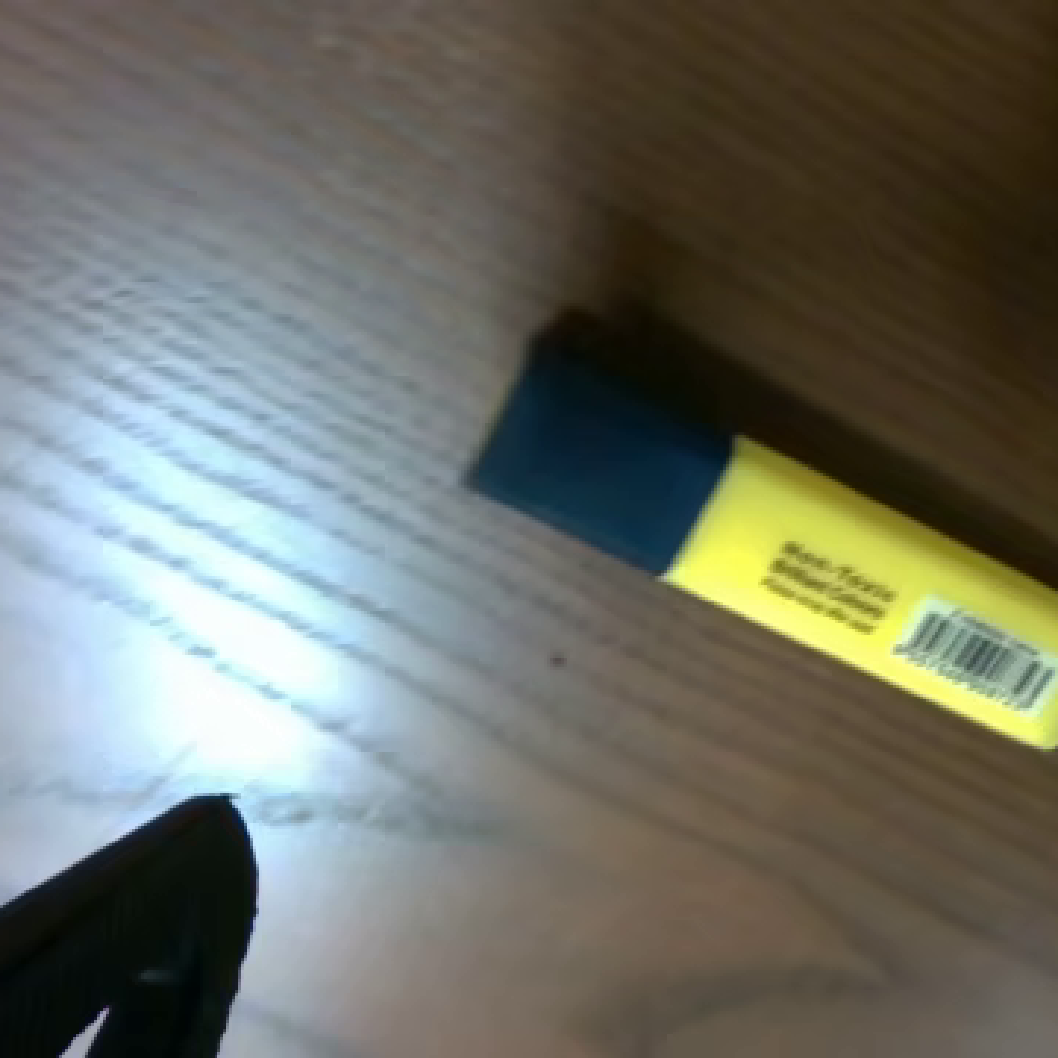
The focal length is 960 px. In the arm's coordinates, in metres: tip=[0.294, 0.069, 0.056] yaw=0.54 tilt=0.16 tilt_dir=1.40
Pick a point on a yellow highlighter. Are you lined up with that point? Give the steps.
Yellow highlighter: at (656, 486)
Where the gripper would land: (615, 606)
Offset right in the image ≈ 0.006 m
Offset up in the image ≈ 0.026 m
Image right, in the arm's axes = (cos(yaw), sin(yaw)) = (cos(0.54), sin(0.54)) = (0.858, 0.514)
Image up, in the arm's axes = (-sin(yaw), cos(yaw)) = (-0.514, 0.858)
Move = offset right * image right + offset up * image up = 0.006 * (0.858, 0.514) + 0.026 * (-0.514, 0.858) = (-0.008, 0.025) m
Goal = tip + move = (0.294, 0.069) + (-0.008, 0.025) = (0.286, 0.094) m
Length of the move = sqrt((-0.008)^2 + 0.025^2) = 0.026 m
Lined up (within 0.02 m)? 0.026 >= 0.02, so no
